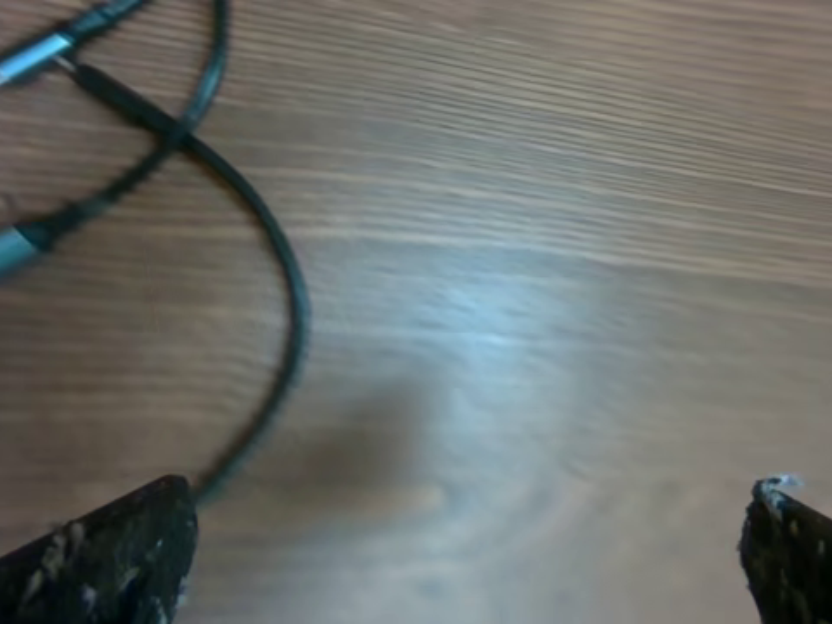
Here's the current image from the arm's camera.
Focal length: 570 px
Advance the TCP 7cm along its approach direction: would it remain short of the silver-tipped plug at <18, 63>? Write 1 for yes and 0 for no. 1
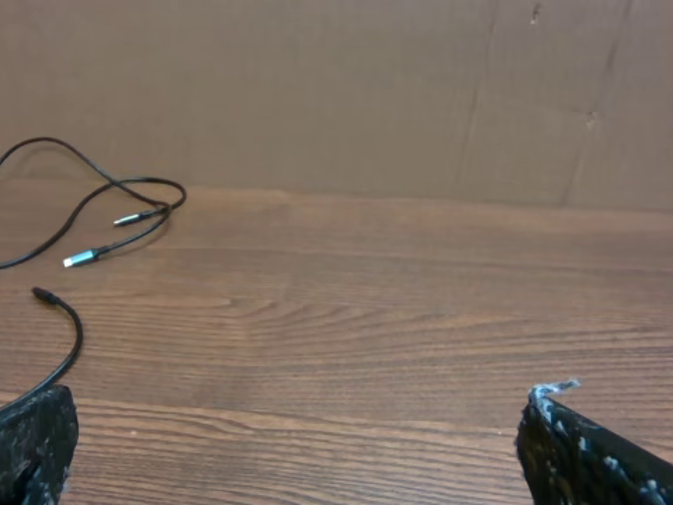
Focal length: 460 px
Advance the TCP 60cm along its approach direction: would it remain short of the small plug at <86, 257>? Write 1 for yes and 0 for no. 0
